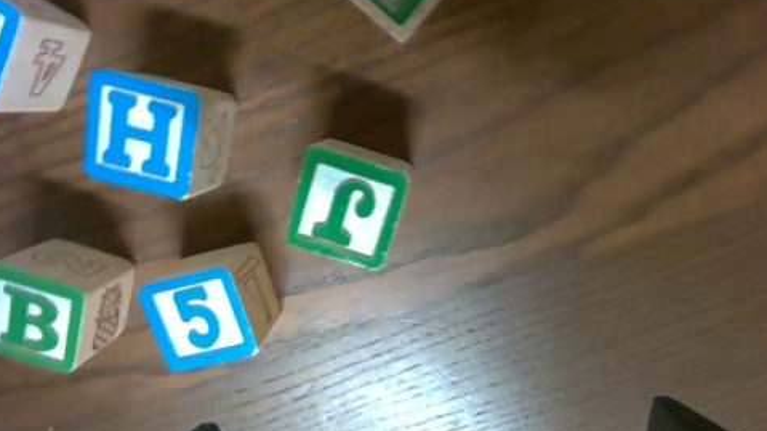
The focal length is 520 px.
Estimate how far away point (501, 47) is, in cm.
16.5
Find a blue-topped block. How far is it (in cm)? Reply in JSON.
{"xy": [160, 120], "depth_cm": 14.2}
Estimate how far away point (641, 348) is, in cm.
19.6
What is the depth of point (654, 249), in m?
0.185
